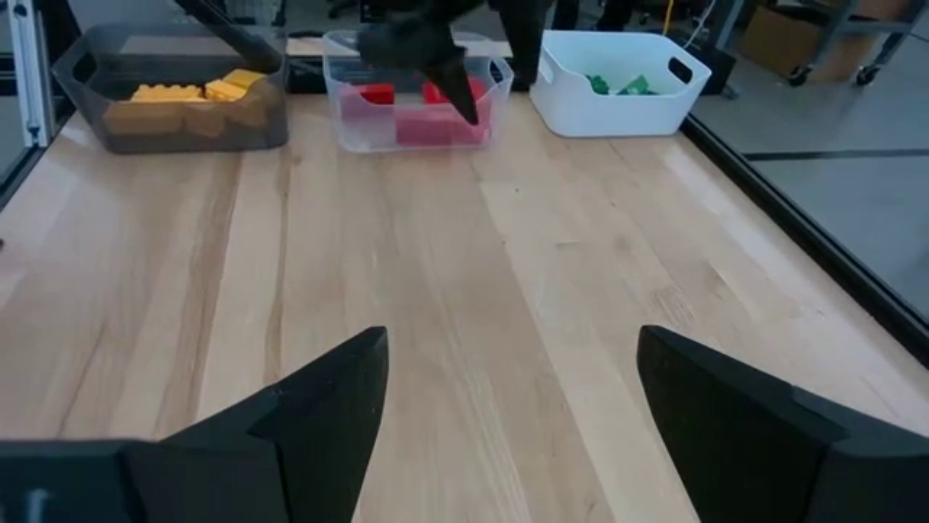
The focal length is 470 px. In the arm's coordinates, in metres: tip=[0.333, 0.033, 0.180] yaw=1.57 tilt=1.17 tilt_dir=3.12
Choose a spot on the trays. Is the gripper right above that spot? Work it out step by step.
Trays: pixel (424, 128)
Spot straight below the gripper: below the image
Error right in the image: about -0.046 m
Error up in the image: about 0.370 m
Image right, in the arm's axes = (cos(yaw), sin(yaw)) = (cos(1.57), sin(1.57)) = (0.001, 1.000)
Image up, in the arm's axes = (-sin(yaw), cos(yaw)) = (-1.000, 0.001)
Move = error right * image right + error up * image up = -0.046 * (0.001, 1.000) + 0.370 * (-1.000, 0.001) = (-0.370, -0.046) m
Target = tip + move = (0.333, 0.033) + (-0.370, -0.046) = (-0.037, -0.013) m
Distance to move = sqrt((-0.370)^2 + (-0.046)^2) = 0.373 m
Lined up (within 0.02 m)? 0.373 >= 0.02, so no
